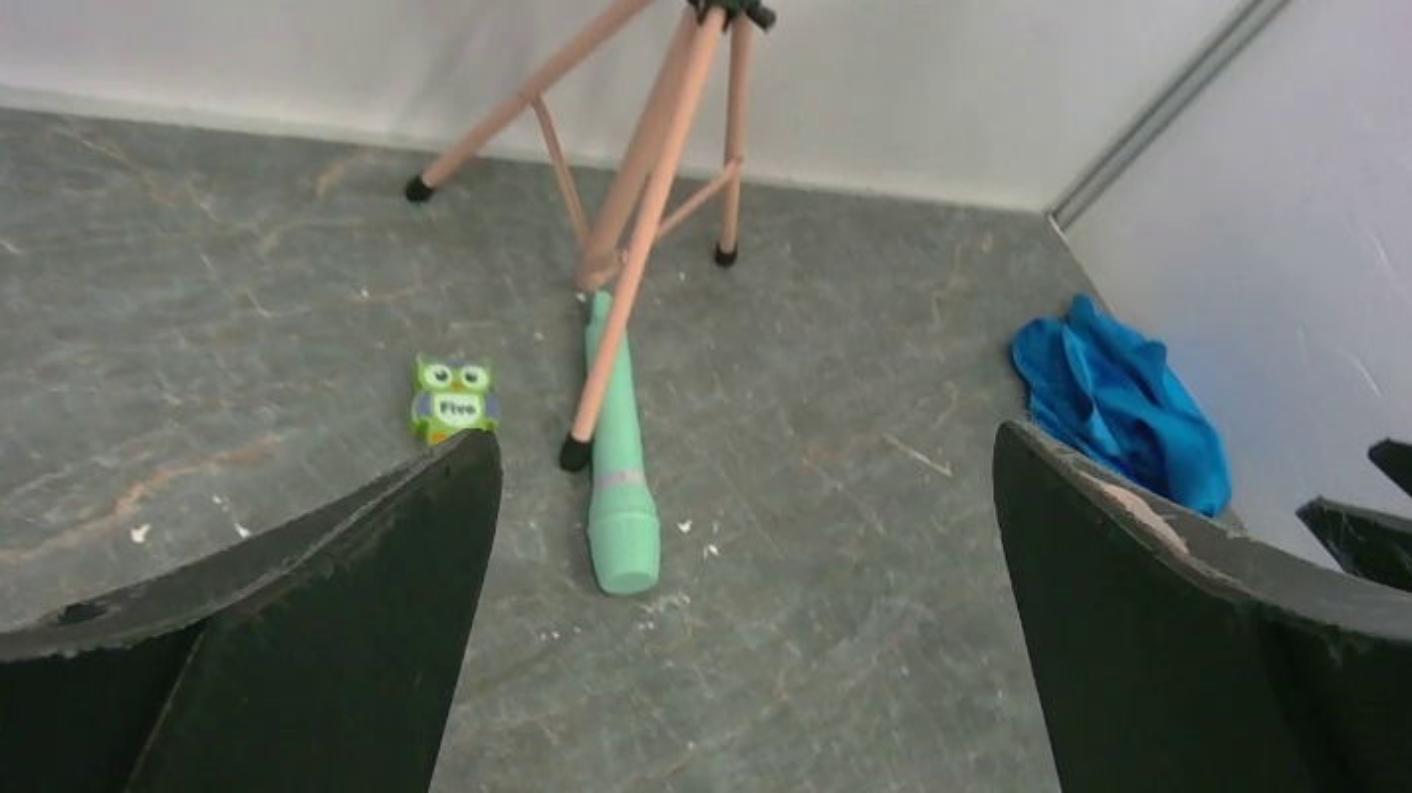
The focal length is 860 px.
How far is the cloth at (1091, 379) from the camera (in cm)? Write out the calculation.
Real size ≈ 24.0 cm
Opposite edges: (1017, 332), (1226, 466)
Apparent size = √((1226 − 1017)² + (466 − 332)²) = 248 px
Depth = focal length × real size / apparent size = 860 × 24.0 / 248 = 83.2 cm
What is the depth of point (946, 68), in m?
0.847
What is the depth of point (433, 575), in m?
0.116
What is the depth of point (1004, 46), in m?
0.846
